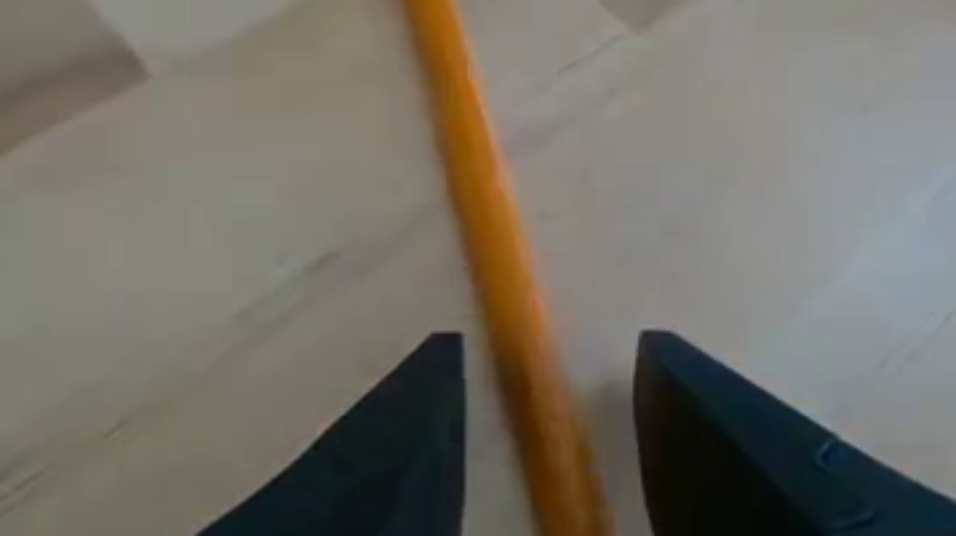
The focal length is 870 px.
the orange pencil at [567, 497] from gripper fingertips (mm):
16
